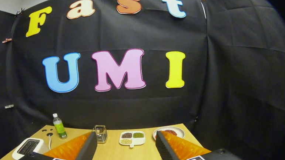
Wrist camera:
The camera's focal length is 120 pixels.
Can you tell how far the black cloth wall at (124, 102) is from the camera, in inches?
34.3 inches
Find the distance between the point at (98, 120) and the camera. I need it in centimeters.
85.3 centimeters
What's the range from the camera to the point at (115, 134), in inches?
29.9 inches
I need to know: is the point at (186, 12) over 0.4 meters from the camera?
yes
